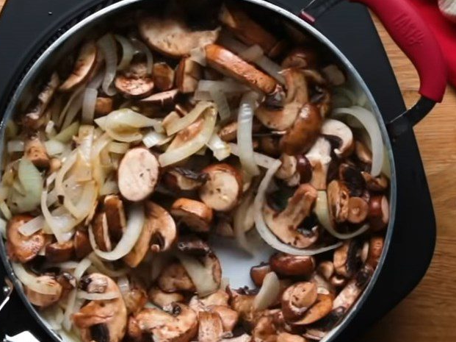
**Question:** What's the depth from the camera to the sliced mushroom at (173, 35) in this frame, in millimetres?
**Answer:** 794

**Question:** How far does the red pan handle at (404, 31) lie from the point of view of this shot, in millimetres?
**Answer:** 753

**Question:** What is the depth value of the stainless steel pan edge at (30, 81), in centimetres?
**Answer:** 75.0

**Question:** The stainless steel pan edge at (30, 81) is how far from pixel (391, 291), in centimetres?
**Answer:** 28.5

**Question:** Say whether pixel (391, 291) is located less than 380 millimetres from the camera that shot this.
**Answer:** No.

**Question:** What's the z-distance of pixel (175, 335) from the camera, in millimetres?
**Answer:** 782

